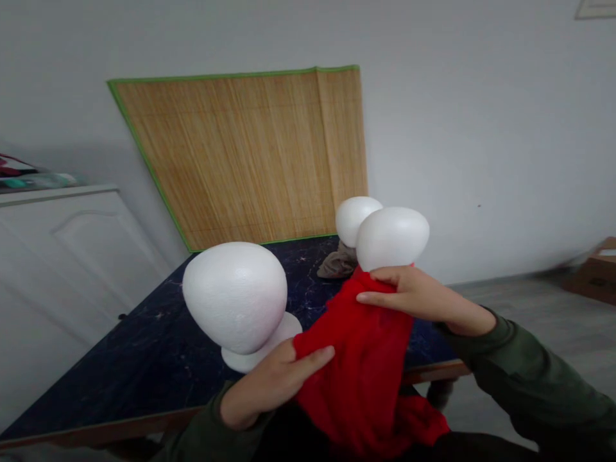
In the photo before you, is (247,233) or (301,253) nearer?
(301,253)

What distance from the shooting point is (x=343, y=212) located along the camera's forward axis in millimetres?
638

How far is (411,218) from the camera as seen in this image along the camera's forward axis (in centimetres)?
44.4

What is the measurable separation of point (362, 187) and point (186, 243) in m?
0.882

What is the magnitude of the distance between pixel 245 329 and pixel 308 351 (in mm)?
113

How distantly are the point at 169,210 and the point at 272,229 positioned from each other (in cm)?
43.1

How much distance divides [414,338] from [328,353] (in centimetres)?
28.6

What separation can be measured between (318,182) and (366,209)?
339 millimetres

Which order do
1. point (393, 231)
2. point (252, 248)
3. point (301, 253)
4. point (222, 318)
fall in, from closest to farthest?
point (222, 318), point (252, 248), point (393, 231), point (301, 253)

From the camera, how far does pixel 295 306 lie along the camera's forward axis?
518 millimetres

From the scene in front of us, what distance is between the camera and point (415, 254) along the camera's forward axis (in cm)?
44.1

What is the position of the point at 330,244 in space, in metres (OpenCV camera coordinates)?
(0.099, 0.079, 0.879)

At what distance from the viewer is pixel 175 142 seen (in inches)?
30.78

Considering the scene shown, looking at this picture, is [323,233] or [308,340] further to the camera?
[323,233]

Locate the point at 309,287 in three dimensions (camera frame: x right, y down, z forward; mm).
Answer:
(6, 222, 592)

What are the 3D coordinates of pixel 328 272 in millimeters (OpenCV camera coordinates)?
(66, 172, 615)

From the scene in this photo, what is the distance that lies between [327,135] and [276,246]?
0.658 m

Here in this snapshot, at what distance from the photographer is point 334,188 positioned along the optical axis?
89.0 centimetres

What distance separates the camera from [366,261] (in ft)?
1.496

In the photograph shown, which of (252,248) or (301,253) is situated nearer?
(252,248)

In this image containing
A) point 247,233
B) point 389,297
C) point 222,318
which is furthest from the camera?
point 247,233

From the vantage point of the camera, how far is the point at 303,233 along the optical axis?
0.970 meters

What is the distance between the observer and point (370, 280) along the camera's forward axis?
22.8cm
